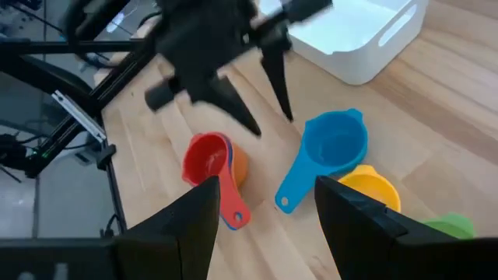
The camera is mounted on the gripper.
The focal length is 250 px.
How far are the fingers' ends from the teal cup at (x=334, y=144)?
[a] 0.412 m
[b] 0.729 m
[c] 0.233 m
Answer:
[c]
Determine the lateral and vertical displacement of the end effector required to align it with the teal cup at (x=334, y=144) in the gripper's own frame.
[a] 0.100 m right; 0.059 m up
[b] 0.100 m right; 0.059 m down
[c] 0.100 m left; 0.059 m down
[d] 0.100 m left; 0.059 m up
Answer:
[b]
